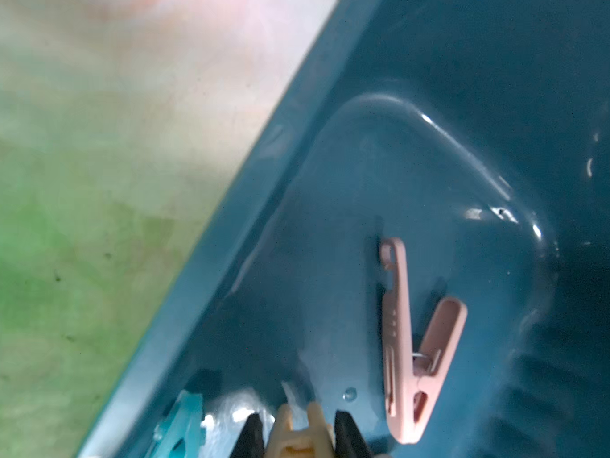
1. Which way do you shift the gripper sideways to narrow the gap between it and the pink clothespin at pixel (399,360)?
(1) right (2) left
(1) right
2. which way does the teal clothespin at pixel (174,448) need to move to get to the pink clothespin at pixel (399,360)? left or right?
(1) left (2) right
(2) right
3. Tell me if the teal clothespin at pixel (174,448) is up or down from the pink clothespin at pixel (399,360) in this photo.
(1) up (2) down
(2) down
